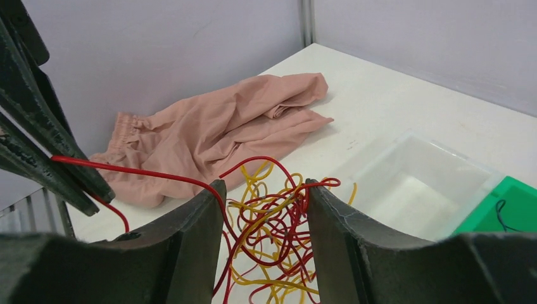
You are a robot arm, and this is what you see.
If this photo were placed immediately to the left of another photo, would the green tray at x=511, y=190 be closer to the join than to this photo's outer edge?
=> Yes.
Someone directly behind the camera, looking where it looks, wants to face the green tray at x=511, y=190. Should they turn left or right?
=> Right.
